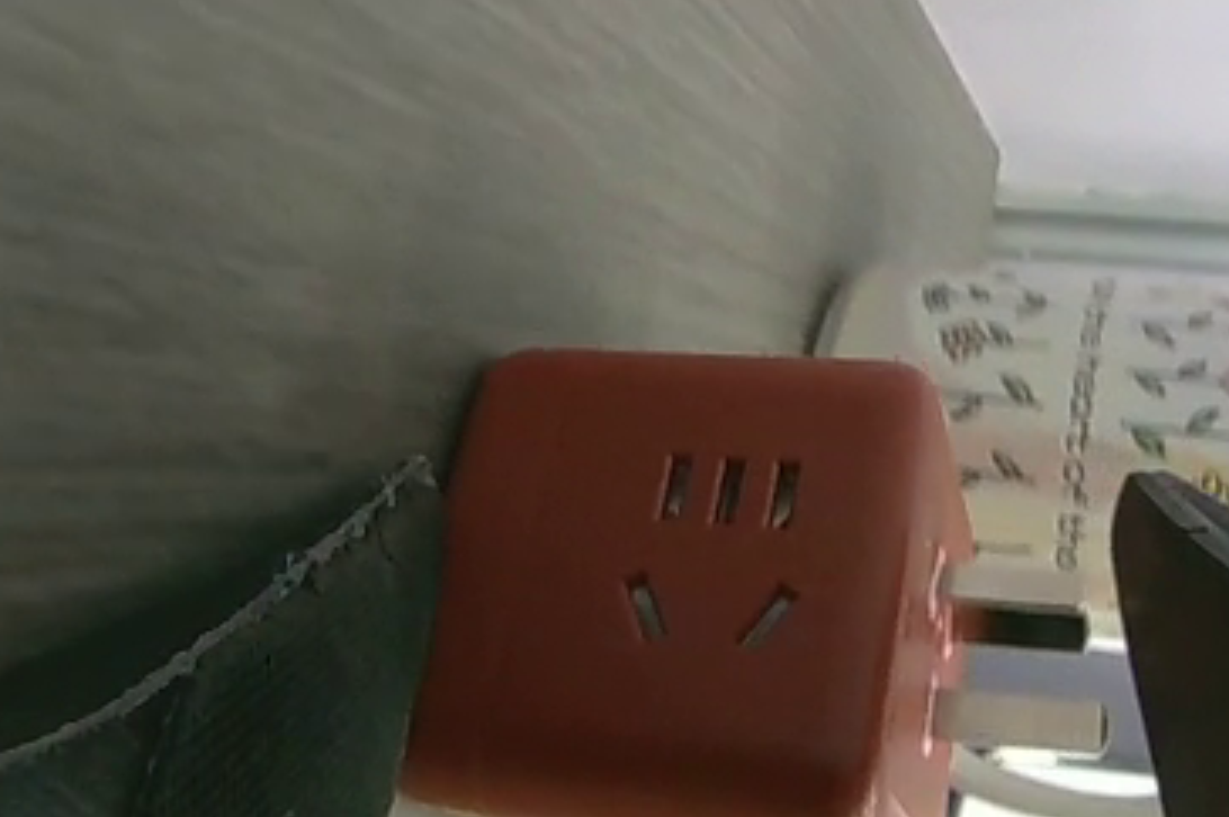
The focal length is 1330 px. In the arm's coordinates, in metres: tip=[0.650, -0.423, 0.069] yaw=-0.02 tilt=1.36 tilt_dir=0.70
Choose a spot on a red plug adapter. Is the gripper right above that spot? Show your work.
Red plug adapter: at (697, 670)
Where the gripper would land: (787, 500)
Gap right in the image ≈ -0.017 m
Gap up in the image ≈ -0.014 m
Image right, in the arm's axes = (cos(yaw), sin(yaw)) = (cos(-0.02), sin(-0.02)) = (1.000, -0.020)
Image up, in the arm's axes = (-sin(yaw), cos(yaw)) = (0.020, 1.000)
Move = gap right × image right + gap up × image up = -0.017 × (1.000, -0.020) + (-0.014) × (0.020, 1.000) = (-0.017, -0.014) m
Target = tip + move = (0.650, -0.423) + (-0.017, -0.014) = (0.633, -0.437) m
Length of the move = √((-0.017)² + (-0.014)²) = 0.022 m
Lined up (within 0.02 m)? 0.022 ≥ 0.02, so no
